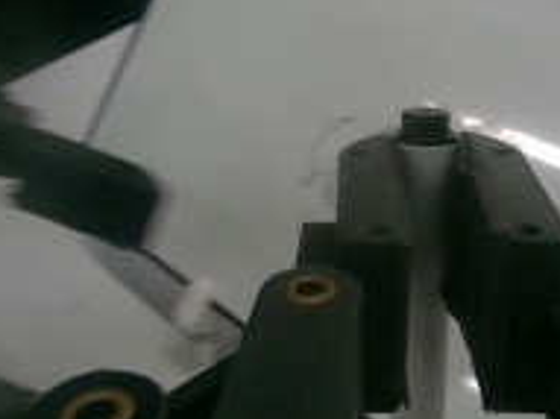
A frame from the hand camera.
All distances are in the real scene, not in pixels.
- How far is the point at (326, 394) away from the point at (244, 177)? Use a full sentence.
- The actual distance between the point at (326, 394) and the point at (244, 177) is close to 0.213 m.
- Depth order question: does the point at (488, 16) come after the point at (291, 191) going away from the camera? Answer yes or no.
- no
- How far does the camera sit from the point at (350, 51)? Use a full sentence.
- As far as I can tell, the point at (350, 51) is 0.247 m from the camera.
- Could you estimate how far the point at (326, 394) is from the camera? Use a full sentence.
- Along the camera's viewing axis, the point at (326, 394) is 0.058 m out.
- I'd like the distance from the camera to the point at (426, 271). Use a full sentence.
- Seen from the camera, the point at (426, 271) lies at a depth of 0.108 m.
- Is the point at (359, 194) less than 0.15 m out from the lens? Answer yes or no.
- yes
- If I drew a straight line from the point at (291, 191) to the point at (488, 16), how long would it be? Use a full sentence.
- Taking depth into account, the point at (291, 191) and the point at (488, 16) are 0.099 m apart.
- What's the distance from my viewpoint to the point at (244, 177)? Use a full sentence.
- As far as I can tell, the point at (244, 177) is 0.269 m from the camera.
